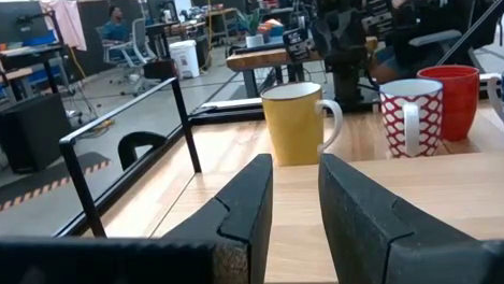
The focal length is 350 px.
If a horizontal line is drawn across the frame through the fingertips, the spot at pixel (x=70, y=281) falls below it.
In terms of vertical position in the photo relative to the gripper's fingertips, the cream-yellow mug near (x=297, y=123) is further up.
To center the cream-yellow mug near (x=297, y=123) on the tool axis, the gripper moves 3 centimeters to the right and 13 centimeters down.
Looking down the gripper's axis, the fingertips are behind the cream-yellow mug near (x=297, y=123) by 36 centimeters.
